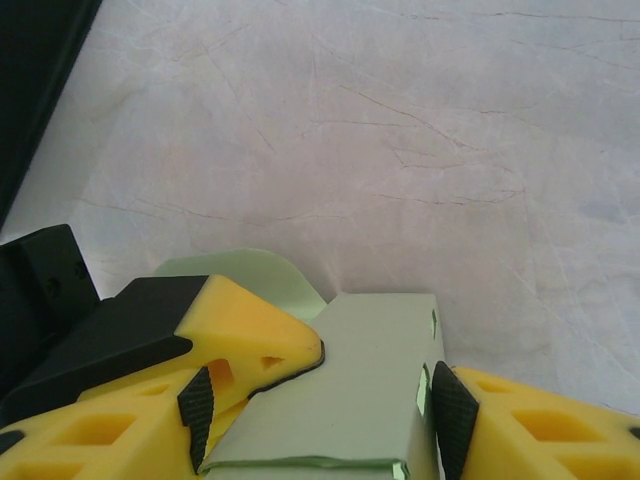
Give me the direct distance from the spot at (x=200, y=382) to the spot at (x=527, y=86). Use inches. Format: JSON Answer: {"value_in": 6}
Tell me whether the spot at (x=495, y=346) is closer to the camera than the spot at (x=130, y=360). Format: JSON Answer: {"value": false}
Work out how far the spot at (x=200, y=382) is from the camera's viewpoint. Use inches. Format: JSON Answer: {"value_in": 3}
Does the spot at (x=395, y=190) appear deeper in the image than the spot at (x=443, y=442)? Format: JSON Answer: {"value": true}
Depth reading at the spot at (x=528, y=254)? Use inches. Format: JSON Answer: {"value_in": 6}
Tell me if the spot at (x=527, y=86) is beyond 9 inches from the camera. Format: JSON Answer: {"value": false}
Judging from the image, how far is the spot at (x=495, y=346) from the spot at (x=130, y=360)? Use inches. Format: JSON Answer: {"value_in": 5}
